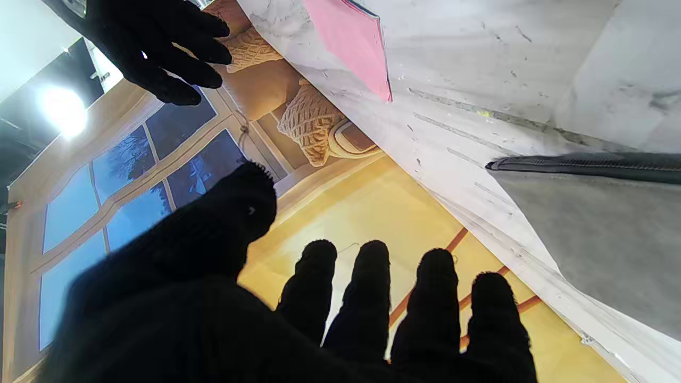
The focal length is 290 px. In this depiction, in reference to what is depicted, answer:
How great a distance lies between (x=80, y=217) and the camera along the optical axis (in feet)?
2.76

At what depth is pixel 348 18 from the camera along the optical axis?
1.034 ft

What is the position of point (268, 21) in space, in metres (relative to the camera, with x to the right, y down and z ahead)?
(-0.149, -0.367, 0.615)

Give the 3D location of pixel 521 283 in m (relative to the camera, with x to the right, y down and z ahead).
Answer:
(0.314, 0.153, 0.496)

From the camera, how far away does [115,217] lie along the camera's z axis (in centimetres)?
78.9

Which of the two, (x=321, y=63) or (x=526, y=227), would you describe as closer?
(x=526, y=227)

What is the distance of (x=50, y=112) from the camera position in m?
3.19

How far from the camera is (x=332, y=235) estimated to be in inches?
22.76

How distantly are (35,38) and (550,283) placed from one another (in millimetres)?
1553

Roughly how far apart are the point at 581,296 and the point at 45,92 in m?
4.70

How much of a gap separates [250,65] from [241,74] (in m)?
0.04

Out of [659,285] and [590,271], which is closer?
[659,285]

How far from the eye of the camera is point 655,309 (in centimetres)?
22.0

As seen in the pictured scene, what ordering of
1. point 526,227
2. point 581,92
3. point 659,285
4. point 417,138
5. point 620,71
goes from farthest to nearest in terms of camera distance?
point 417,138 → point 526,227 → point 659,285 → point 581,92 → point 620,71

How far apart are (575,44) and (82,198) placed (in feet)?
3.82

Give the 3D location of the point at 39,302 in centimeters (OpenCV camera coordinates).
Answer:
(-75.9, 27.5, 72.3)

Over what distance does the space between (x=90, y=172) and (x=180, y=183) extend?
16.32 inches

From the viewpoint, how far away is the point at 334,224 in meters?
0.59

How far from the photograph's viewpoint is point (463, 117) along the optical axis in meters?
0.27

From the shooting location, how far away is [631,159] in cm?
16.0

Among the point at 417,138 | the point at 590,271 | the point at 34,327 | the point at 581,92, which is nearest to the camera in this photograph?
the point at 581,92

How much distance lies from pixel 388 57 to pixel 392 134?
6.38 inches

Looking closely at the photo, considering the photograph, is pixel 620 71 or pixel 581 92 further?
pixel 581 92
